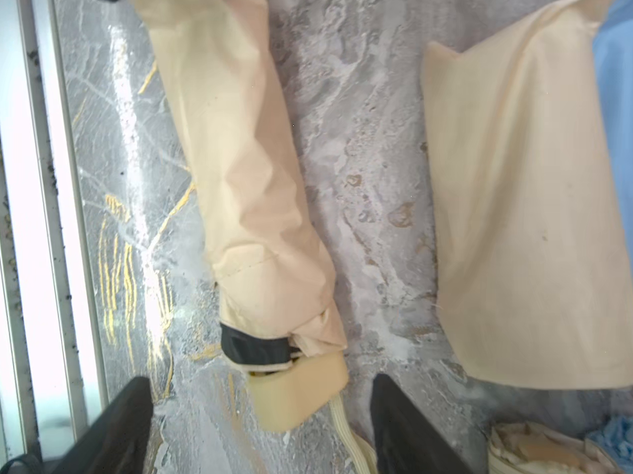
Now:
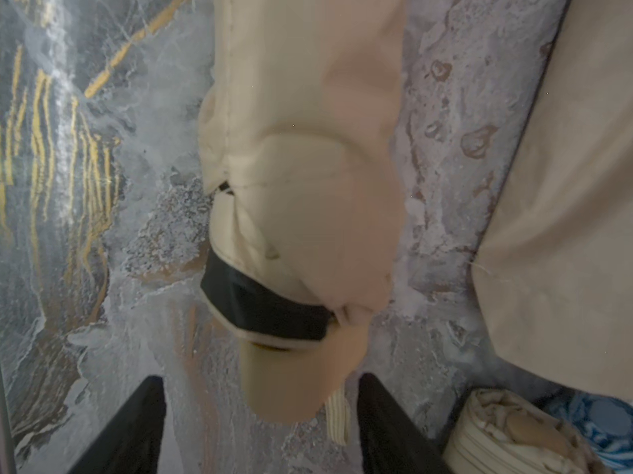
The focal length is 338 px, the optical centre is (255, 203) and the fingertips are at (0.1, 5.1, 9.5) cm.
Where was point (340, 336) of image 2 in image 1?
[309, 364]
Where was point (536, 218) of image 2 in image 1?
[461, 258]
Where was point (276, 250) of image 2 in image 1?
[241, 309]
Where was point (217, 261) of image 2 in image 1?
[223, 327]
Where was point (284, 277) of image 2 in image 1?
[251, 323]
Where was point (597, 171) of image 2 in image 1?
[479, 215]
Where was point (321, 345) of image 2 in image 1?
[293, 369]
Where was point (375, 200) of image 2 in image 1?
[292, 270]
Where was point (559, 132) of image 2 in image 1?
[445, 197]
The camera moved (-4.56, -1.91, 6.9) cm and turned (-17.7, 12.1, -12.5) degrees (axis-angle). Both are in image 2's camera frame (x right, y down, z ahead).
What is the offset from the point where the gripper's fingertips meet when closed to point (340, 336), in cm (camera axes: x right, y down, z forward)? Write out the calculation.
Same point in image 1: (309, 364)
Lens distortion: small
With the camera's turn undone = (309, 364) rotated by (17.7, -12.1, 12.5) degrees = (214, 249)
Shift in x = 214 - 340 = -126 px
Pixels from centre = 214 - 255 = -41 px
Depth = (focal length * move right - pixels from centre * move ahead) / shift = (338 * (-4.56) - (-41) * 6.9) / (-126) = (-1541.28 - (-282.9)) / (-126) = -1258.38 / (-126) = 10.0 cm
Right of the camera ≈ 2.5 cm
Down from the camera ≈ 3.7 cm
Offset = (right, down, depth) - fingertips = (2.5, 3.7, 10.0) - (0.1, 5.1, 9.5) = (2.4, -1.4, 0.5) cm
Between the fingers? maybe
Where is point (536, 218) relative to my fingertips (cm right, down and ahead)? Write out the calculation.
Same point in image 1: (461, 258)
Lens distortion: small
With the camera's turn undone = (461, 258) rotated by (17.7, -12.1, 12.5) degrees = (367, 184)
Shift in x = 367 - 536 = -169 px
Pixels from centre = 367 - 255 = 112 px
Depth = (focal length * move right - pixels from centre * move ahead) / shift = (338 * (-4.56) - 112 * 6.9) / (-169) = (-1541.28 - 772.8) / (-169) = -2314.08 / (-169) = 13.7 cm
Right of the camera = (x - centre x) * depth / focal length = (536 - 255) * 13.7 / 338 = 11.4 cm
Down from the camera = (y - centre y) * depth / focal length = (218 - 203) * 13.7 / 338 = 0.6 cm
Offset = (right, down, depth) - fingertips = (11.4, 0.6, 13.7) - (0.1, 5.1, 9.5) = (11.3, -4.5, 4.2) cm
Between the fingers? no
